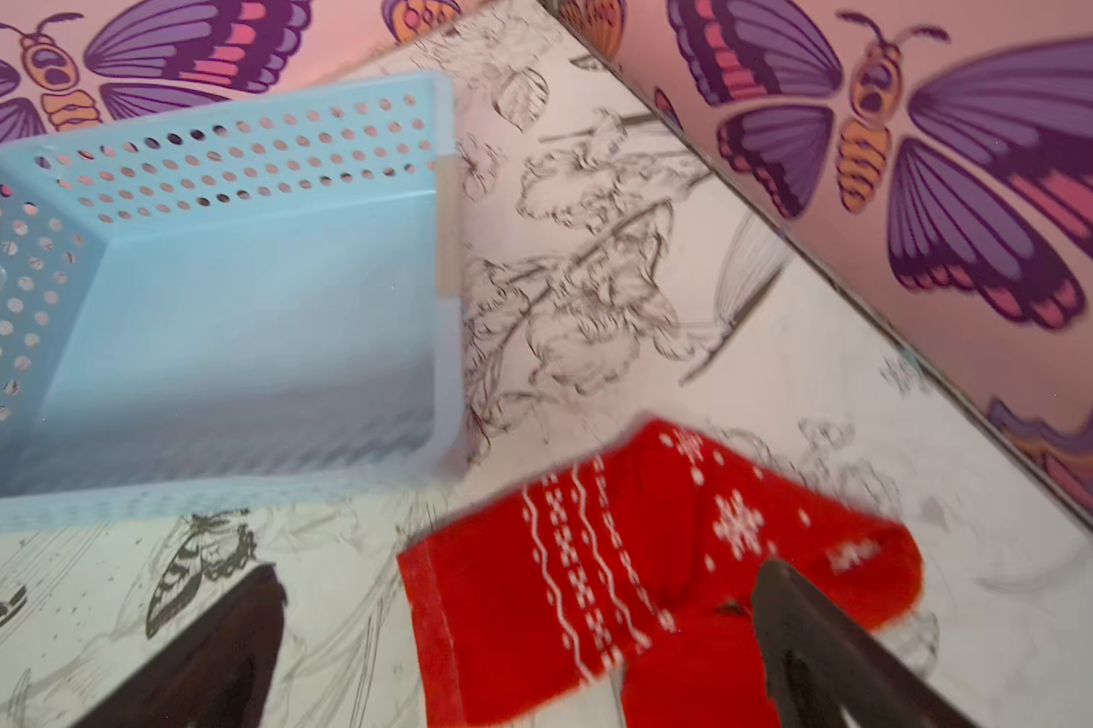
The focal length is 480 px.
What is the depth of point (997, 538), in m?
0.214
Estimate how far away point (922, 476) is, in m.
0.228
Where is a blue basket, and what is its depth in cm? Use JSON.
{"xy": [202, 345], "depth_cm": 31.0}
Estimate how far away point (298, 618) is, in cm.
23.3
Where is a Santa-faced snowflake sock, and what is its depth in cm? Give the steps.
Location: (597, 566)
Edges: (400, 564), (907, 608)
Apparent span = √((907 - 400)² + (608 - 564)²) = 509 px
Physical span ≈ 22.1 cm
Distance = focal length × physical span / apparent span = 480 × 22.1 / 509 = 20.8 cm
